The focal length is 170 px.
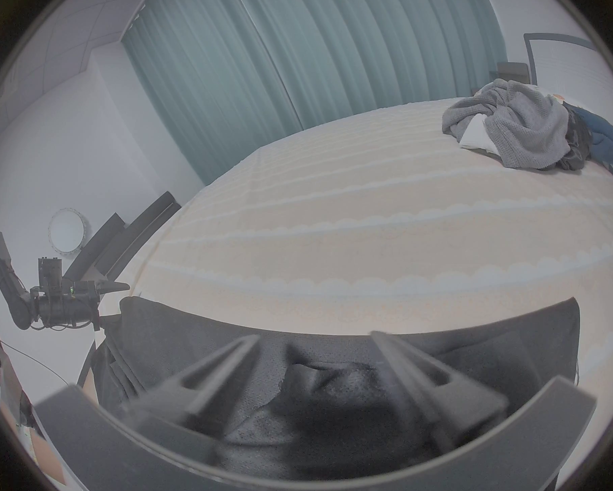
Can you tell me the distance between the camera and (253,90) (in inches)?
45.28

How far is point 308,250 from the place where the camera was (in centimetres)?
17.6

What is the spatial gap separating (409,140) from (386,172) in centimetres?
15.7

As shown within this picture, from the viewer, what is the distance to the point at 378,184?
0.694 feet

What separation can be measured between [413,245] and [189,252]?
362 mm

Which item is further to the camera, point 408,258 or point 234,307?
point 234,307

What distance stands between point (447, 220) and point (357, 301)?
0.110 m

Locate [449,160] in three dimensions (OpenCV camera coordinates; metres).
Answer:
(0.204, -0.123, 0.192)

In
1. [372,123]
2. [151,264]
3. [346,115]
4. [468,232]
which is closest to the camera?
[468,232]

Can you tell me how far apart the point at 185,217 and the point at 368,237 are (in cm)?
65.0

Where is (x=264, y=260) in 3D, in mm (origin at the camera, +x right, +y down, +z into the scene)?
(-47, 16, 193)

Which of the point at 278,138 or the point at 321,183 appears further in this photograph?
the point at 278,138

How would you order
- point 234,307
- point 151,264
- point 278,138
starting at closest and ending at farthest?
1. point 234,307
2. point 151,264
3. point 278,138

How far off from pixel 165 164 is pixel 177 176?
8.66 inches

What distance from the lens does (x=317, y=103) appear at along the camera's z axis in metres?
1.125

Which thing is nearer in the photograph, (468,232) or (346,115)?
(468,232)

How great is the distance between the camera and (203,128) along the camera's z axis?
1.523m

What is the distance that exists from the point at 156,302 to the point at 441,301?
14.28 inches

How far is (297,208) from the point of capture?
247 mm

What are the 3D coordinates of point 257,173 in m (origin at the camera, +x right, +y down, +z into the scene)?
(-0.158, -0.230, 0.531)

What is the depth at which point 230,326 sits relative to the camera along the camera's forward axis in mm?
134

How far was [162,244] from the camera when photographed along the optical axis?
1.508 ft

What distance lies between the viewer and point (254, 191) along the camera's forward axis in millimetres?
393
